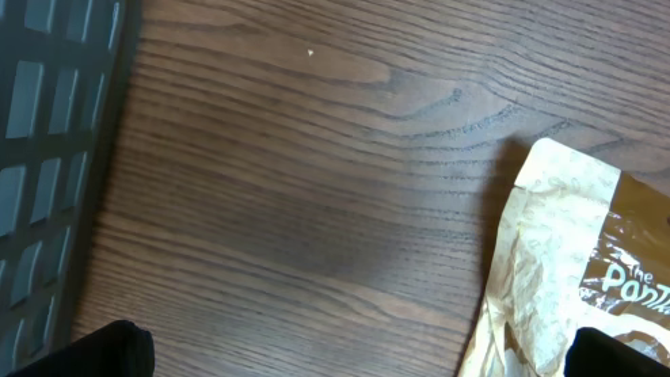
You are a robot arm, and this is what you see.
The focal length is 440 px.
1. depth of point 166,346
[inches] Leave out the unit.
10.6
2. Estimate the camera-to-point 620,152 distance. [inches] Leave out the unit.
9.3
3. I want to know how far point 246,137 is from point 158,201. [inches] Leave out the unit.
2.5
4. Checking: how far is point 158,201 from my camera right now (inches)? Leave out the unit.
10.1
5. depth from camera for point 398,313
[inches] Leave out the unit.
10.1
